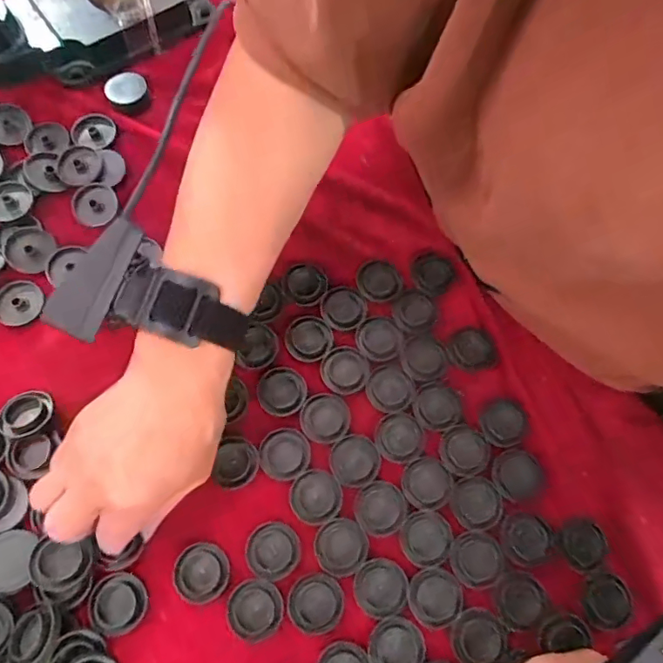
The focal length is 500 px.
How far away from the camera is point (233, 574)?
11.98 inches

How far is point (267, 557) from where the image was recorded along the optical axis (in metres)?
0.31

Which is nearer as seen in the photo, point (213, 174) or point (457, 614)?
point (213, 174)

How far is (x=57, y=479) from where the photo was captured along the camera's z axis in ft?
0.89

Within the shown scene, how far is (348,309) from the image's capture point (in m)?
0.36

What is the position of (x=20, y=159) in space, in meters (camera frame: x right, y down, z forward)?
(-0.240, -0.133, 0.390)

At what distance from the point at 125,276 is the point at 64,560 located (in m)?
0.17

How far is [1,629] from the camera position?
28.1 centimetres

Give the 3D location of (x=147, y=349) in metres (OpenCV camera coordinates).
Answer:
(-0.099, 0.010, 0.271)

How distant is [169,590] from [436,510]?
0.560 ft

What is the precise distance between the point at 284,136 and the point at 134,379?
0.509 ft

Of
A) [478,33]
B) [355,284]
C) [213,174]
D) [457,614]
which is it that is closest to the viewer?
[478,33]

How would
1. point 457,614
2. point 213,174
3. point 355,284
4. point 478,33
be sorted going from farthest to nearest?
point 355,284 > point 457,614 > point 213,174 > point 478,33

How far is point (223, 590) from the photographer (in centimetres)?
30.1

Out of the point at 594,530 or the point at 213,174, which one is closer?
the point at 213,174

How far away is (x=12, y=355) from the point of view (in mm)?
347

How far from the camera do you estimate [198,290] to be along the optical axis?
25.9 centimetres

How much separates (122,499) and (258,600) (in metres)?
0.11

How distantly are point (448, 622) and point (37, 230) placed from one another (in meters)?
0.39

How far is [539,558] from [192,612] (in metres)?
0.21

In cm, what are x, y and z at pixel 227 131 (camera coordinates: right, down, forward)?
(-5.6, -10.7, 27.0)

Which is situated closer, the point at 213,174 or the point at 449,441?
the point at 213,174

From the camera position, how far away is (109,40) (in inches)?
16.23
